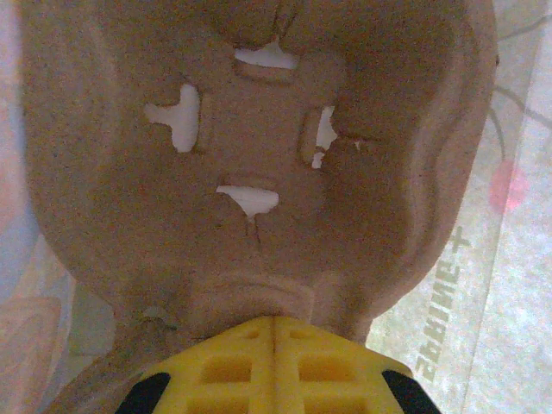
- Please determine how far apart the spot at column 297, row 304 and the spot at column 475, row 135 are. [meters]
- about 0.067 meters
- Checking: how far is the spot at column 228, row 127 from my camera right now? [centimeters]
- about 11.8 centimeters
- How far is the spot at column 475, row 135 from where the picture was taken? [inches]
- about 3.6 inches
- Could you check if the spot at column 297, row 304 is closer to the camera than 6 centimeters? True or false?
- false
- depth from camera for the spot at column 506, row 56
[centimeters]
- about 13.3 centimeters
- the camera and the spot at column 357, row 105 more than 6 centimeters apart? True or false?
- true
